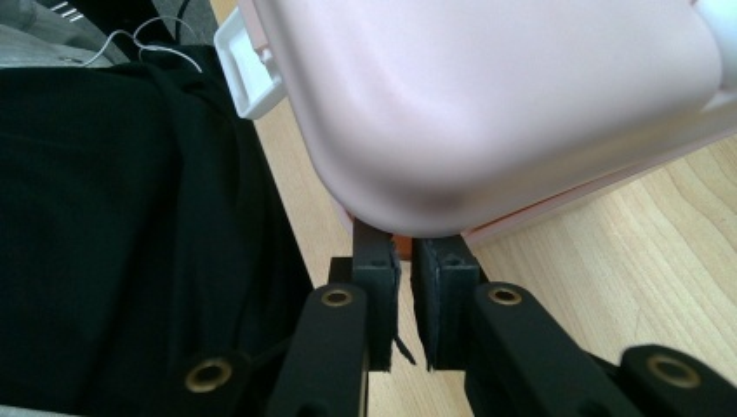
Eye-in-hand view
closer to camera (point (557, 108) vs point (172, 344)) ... point (557, 108)
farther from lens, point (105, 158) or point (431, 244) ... point (105, 158)
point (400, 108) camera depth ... 6.9 centimetres
